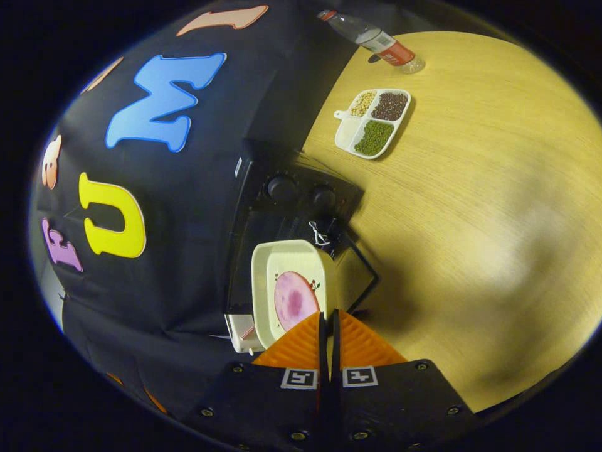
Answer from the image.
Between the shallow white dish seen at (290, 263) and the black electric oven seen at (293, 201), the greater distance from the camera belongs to the black electric oven.
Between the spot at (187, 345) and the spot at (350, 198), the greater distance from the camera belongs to the spot at (187, 345).
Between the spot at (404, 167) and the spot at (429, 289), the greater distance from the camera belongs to the spot at (404, 167).
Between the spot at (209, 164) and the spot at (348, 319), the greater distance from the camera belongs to the spot at (209, 164).
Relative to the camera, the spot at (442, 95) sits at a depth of 176 mm.
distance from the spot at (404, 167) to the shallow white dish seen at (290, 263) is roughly 215 mm
